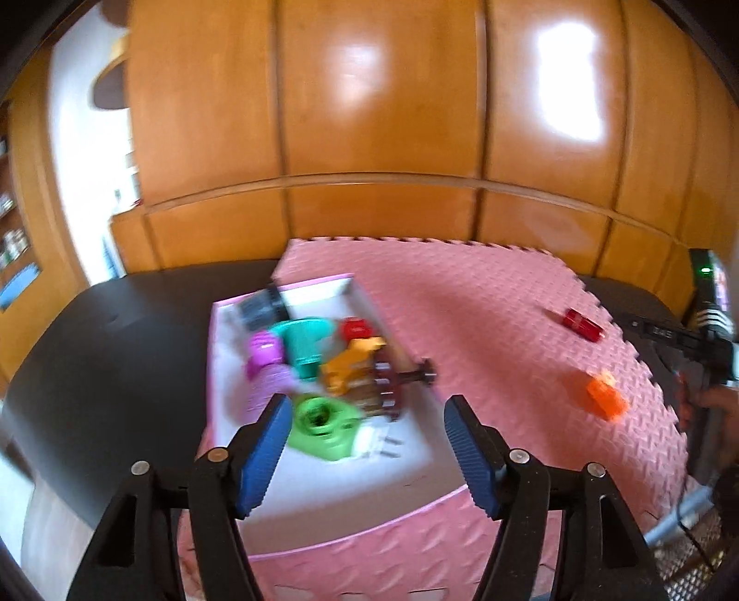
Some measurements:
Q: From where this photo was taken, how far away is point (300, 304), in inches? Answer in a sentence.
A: The camera is separated from point (300, 304) by 14.5 inches.
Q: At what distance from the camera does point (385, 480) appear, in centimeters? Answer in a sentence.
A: The depth of point (385, 480) is 19.6 centimeters.
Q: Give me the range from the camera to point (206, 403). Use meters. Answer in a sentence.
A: Looking through the camera, point (206, 403) is about 0.274 meters away.
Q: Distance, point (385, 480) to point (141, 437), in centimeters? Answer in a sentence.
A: Measured point to point, point (385, 480) and point (141, 437) are 27.6 centimeters apart.
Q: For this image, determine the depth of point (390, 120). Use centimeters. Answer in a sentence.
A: In this image, the depth of point (390, 120) is roughly 40.8 centimeters.
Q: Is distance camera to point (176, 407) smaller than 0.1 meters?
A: No
